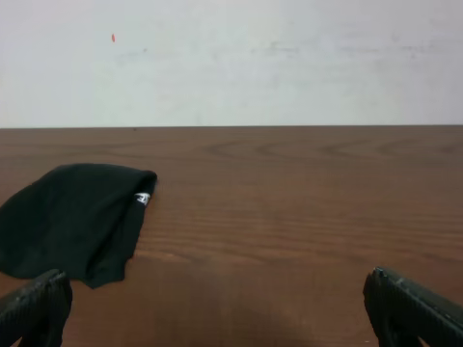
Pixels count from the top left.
Could you estimate how far the black cloth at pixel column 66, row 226 is from the fingertips of the gripper?
(1) 128.8 centimeters (2) 28.2 centimeters (3) 60.2 centimeters
2
